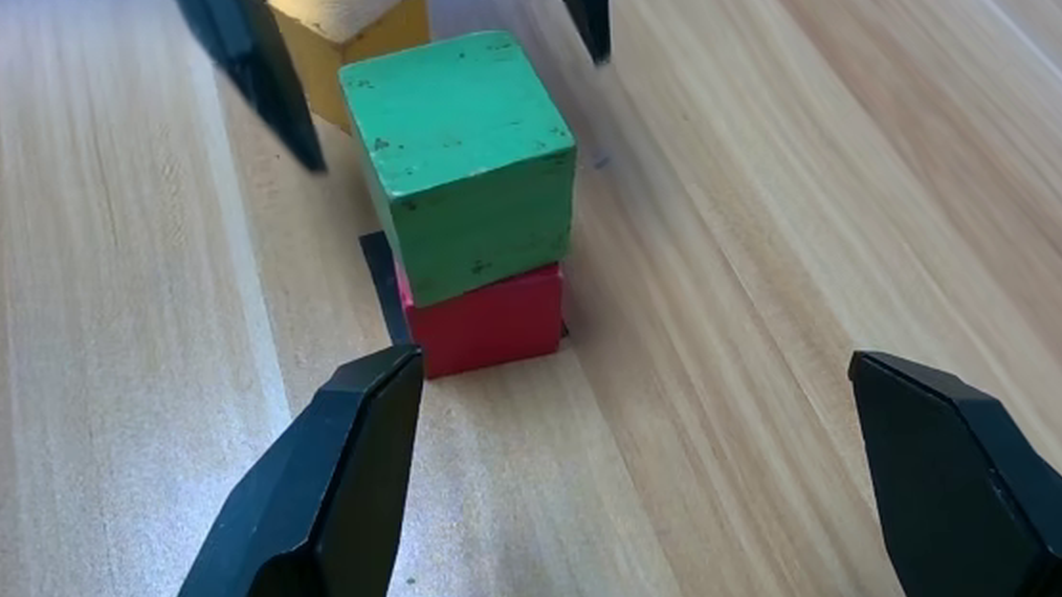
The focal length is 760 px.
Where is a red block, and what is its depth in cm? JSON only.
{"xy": [483, 320], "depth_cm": 19.2}
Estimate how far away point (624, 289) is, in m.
0.229
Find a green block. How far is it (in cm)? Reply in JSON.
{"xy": [460, 157], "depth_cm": 14.8}
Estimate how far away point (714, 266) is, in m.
0.235
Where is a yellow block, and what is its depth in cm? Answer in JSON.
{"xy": [345, 23], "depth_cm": 22.5}
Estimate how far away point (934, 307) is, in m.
0.232
